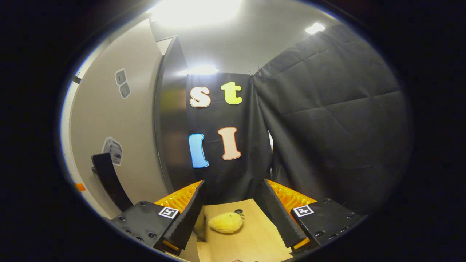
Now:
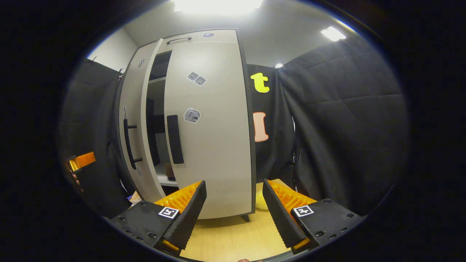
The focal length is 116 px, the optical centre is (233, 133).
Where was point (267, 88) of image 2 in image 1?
[239, 99]
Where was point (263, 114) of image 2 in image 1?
[234, 129]
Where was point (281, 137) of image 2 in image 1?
[256, 153]
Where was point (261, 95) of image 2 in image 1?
[233, 107]
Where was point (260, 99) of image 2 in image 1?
[231, 112]
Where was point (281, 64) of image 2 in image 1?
[256, 70]
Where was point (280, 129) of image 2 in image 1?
[254, 145]
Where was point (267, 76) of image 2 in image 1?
[240, 85]
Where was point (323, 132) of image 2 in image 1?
[302, 148]
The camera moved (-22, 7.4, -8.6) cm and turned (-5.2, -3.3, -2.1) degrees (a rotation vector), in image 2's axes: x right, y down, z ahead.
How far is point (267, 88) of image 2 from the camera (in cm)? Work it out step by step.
Match in image 1: (239, 99)
Lens distortion: too large to triangulate
Depth by eye ≈ 109.1 cm
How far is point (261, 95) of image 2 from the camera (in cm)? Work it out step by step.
Match in image 1: (233, 107)
Lens distortion: too large to triangulate
Depth by eye ≈ 106.8 cm
